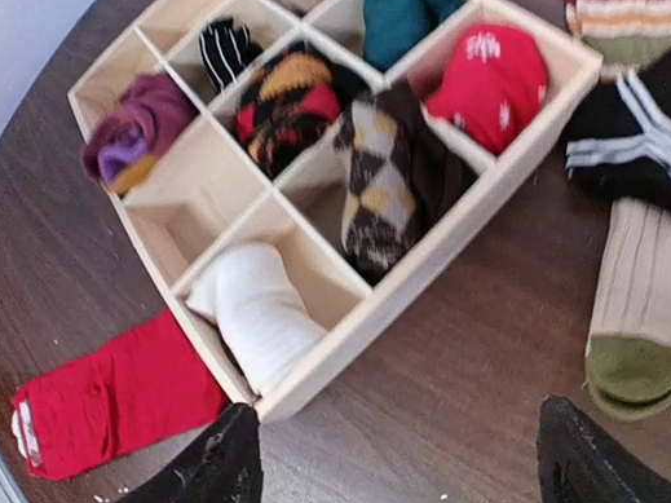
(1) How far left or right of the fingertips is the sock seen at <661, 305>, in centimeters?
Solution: right: 14.1 centimeters
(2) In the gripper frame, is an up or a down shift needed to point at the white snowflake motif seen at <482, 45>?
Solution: up
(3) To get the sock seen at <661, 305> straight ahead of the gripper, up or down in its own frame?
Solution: down
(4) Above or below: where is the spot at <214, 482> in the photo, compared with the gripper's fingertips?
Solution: below
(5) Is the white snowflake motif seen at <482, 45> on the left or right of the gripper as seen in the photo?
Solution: right
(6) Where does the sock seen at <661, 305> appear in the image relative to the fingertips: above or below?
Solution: above
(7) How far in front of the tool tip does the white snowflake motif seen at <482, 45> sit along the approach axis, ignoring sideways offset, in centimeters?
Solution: 19.4 centimeters
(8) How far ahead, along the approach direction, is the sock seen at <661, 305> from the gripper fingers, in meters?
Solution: 0.095 meters
